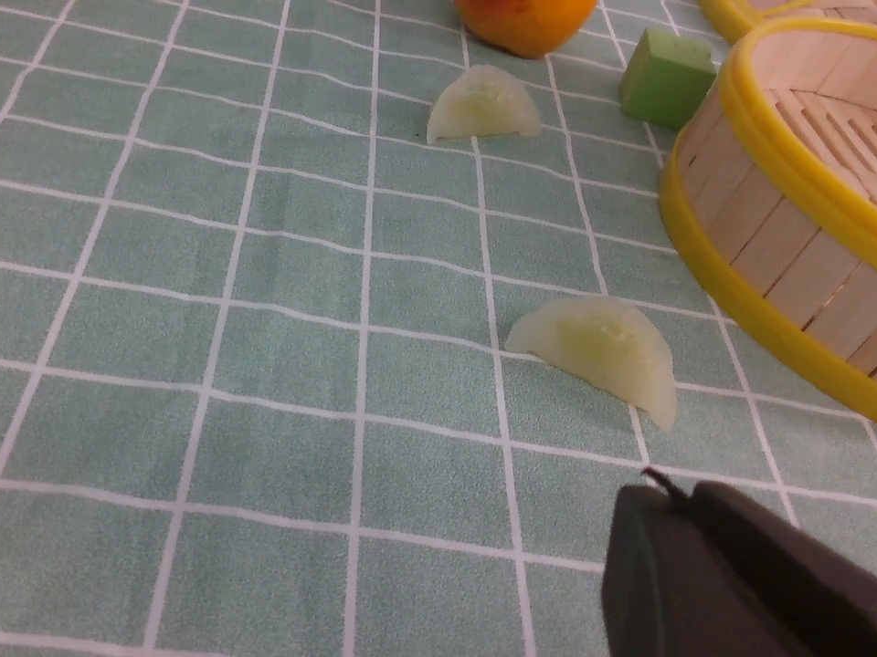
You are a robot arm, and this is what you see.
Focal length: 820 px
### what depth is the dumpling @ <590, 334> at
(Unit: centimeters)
28.9 cm

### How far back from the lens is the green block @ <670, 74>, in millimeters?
407 mm

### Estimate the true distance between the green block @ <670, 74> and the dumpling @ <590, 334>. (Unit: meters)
0.189 m

